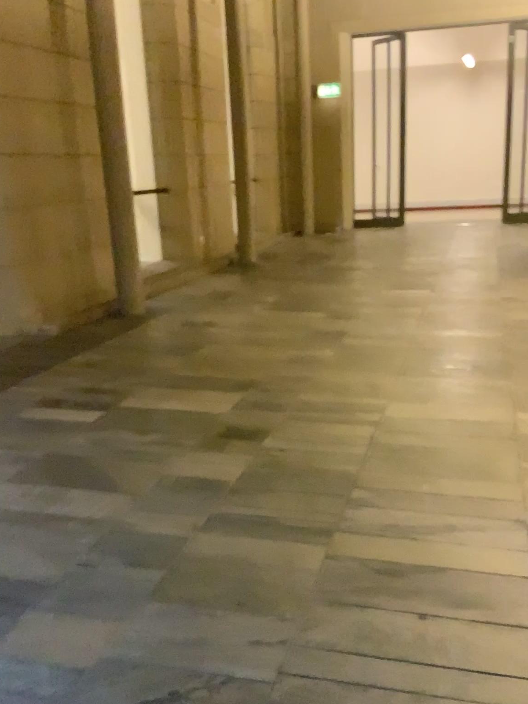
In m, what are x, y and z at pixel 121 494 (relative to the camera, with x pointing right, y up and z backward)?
(-0.53, -0.53, -2.74)

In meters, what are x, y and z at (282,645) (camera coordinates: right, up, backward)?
(0.05, -0.74, -1.82)

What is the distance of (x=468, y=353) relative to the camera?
4428mm

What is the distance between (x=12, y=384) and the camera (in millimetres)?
4140

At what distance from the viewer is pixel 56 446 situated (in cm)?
321

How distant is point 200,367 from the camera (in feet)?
14.0

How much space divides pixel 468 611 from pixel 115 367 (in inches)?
112

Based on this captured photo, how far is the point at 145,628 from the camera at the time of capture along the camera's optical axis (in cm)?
192

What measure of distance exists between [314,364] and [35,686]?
276 centimetres

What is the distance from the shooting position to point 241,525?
2474 millimetres

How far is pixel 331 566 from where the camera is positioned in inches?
86.2

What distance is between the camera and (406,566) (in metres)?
2.17

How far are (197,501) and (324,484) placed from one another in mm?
480

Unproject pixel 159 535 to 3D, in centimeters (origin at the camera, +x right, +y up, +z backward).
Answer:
(-35, -61, -242)

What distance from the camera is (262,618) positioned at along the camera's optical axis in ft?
6.37
